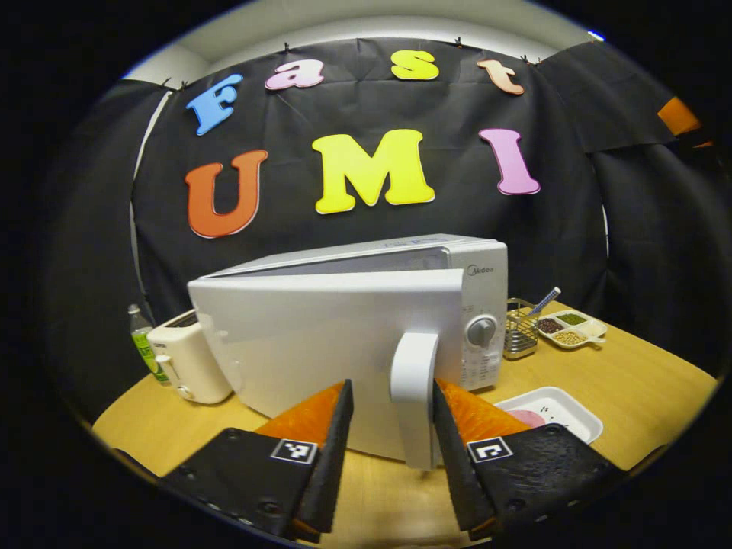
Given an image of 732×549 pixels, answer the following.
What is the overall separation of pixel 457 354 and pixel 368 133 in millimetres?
756

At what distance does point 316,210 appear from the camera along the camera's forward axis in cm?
67.1

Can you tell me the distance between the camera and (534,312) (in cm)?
34.5

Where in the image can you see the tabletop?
[643,381]

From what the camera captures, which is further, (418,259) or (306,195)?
(306,195)

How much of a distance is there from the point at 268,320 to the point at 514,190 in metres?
0.778

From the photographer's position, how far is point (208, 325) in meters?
0.239

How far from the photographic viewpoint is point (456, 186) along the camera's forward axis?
2.157 ft

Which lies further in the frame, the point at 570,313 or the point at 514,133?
the point at 514,133

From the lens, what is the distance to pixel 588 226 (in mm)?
591

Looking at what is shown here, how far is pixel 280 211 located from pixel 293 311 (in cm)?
58.3

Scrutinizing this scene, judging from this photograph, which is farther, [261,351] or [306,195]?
[306,195]

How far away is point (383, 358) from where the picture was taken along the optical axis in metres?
0.144

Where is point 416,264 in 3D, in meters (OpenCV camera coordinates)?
(0.057, -0.012, 0.273)

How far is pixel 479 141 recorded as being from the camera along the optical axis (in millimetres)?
629

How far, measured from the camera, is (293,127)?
62.1 cm

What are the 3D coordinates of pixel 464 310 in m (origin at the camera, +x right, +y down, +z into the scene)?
(0.115, 0.048, 0.265)

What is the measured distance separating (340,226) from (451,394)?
0.627 metres
